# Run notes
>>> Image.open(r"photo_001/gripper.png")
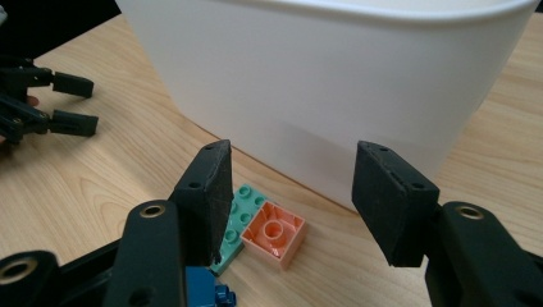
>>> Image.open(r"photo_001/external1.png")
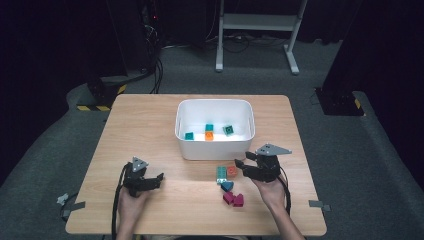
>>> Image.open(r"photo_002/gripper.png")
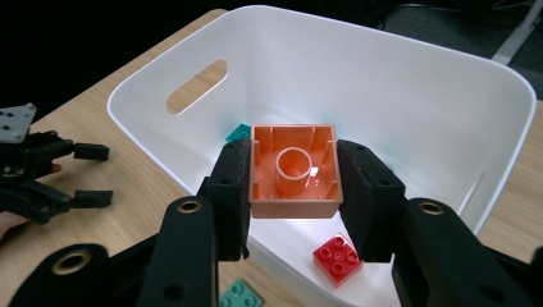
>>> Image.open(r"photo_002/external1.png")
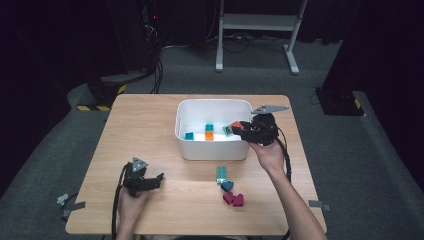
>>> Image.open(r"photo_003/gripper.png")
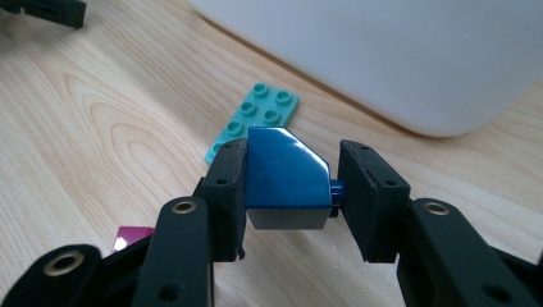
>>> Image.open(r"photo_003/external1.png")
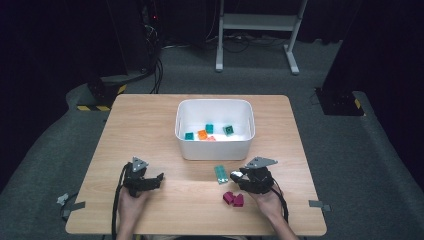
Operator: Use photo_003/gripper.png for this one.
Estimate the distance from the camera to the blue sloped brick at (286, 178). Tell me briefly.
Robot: About 3.8 in from the camera.
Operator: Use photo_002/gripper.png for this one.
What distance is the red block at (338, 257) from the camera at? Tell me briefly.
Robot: About 9.4 in.
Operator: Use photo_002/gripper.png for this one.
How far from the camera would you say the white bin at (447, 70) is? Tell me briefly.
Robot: 7.7 in, roughly.
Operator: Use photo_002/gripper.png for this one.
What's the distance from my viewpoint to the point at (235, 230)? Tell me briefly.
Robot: Somewhere near 3.1 in.
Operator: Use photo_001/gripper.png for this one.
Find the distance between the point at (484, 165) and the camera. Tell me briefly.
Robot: 8.3 in from the camera.
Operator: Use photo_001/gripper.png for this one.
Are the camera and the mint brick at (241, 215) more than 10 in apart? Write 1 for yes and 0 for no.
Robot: 0
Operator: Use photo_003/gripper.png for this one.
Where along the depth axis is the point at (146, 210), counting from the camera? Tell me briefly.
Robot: Around 6.2 in.
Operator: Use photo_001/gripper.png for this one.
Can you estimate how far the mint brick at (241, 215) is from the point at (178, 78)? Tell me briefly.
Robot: I get 4.6 in.
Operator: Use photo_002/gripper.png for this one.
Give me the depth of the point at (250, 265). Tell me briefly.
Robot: Roughly 10.6 in.
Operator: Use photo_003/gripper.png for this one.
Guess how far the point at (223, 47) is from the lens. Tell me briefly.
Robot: Close to 8.6 in.
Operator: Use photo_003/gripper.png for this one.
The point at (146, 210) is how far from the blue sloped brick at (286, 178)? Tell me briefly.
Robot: About 3.9 in.
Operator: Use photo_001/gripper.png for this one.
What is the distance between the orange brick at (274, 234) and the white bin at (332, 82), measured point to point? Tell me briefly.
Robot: They're about 4.5 in apart.
